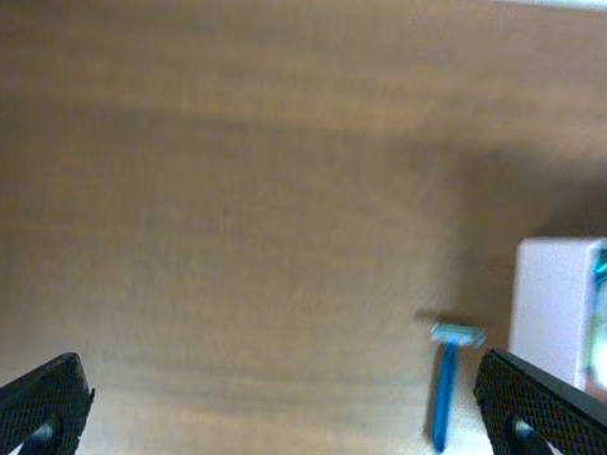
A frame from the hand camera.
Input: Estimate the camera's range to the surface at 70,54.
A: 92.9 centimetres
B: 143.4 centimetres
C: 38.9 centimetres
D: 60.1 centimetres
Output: C
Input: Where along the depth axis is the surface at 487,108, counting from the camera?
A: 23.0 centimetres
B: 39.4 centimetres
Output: B
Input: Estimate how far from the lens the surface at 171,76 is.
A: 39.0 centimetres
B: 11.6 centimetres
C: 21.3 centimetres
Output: A
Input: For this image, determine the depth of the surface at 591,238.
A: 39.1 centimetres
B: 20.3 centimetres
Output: A
